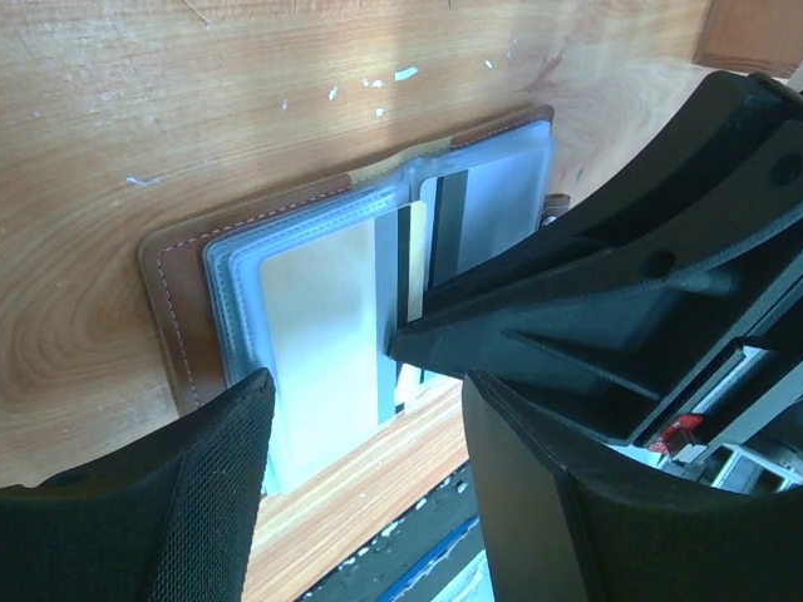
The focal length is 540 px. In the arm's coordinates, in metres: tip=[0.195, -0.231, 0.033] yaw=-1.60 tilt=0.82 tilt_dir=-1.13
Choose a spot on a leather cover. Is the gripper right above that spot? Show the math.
Leather cover: at (171, 250)
Where the gripper would land: (325, 347)
Error right in the image ≈ -0.036 m
Error up in the image ≈ 0.039 m
Image right, in the arm's axes = (cos(yaw), sin(yaw)) = (cos(-1.60), sin(-1.60)) = (-0.029, -1.000)
Image up, in the arm's axes = (-sin(yaw), cos(yaw)) = (1.000, -0.029)
Move = error right * image right + error up * image up = -0.036 * (-0.029, -1.000) + 0.039 * (1.000, -0.029) = (0.040, 0.035) m
Target = tip + move = (0.195, -0.231) + (0.040, 0.035) = (0.235, -0.196) m
Distance to move = sqrt(0.040^2 + 0.035^2) = 0.053 m
Lined up (within 0.02 m)? 0.053 >= 0.02, so no
